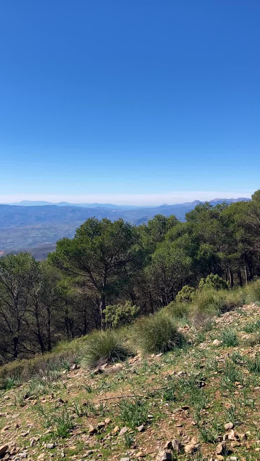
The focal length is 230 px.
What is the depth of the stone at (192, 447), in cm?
271.1
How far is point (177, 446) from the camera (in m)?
2.77
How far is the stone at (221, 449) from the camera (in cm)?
258.0
